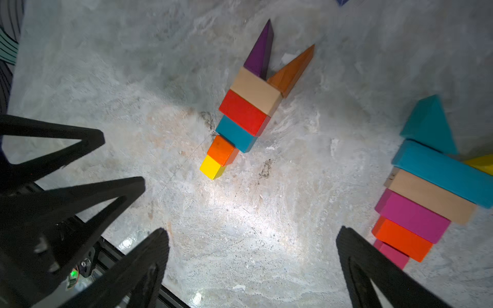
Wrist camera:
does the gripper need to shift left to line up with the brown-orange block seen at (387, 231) no
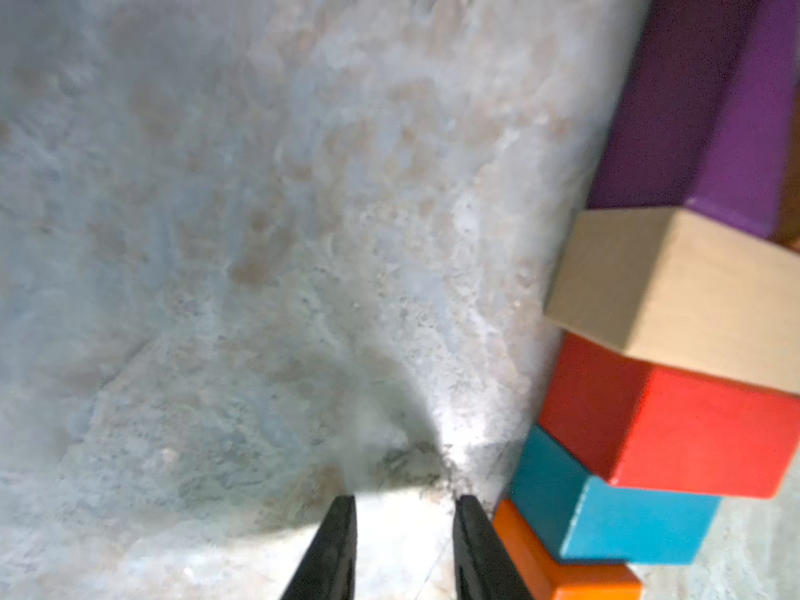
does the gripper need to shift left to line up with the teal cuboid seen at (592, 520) no
